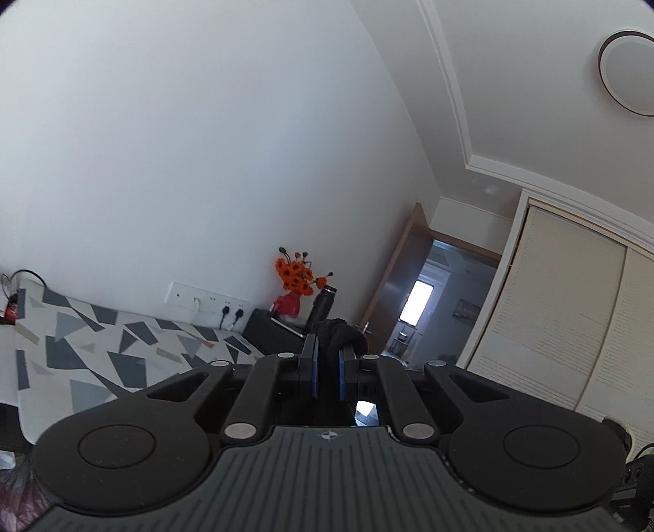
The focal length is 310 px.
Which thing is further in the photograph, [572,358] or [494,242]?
[494,242]

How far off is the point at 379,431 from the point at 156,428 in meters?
0.05

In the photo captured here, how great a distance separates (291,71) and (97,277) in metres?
1.06

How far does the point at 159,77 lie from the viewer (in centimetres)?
70.7

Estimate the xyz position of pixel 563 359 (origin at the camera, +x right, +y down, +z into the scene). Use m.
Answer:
(1.635, 0.587, 1.610)

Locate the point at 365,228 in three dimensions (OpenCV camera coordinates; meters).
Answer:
(0.247, -0.290, 1.940)

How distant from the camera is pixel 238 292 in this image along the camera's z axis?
131.1 centimetres

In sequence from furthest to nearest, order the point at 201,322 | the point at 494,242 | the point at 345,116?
the point at 494,242, the point at 345,116, the point at 201,322

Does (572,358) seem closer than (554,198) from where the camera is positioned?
Yes

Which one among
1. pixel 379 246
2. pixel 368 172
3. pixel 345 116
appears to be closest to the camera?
pixel 345 116

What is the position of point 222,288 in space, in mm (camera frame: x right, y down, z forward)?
(-432, 56, 1231)

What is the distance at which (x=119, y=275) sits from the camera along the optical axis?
0.86 meters

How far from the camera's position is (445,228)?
2838 millimetres

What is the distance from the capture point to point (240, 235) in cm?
121.8

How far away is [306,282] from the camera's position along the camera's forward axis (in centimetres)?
156.0

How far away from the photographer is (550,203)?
6.037ft

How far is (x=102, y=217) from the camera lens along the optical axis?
0.75 m

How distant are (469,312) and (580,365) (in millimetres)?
1392

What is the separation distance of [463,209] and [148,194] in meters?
2.73

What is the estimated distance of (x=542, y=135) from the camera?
1.43 m

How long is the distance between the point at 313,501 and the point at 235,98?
1.17 m

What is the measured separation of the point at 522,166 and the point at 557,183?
1.032 ft

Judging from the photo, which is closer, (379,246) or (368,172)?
(368,172)
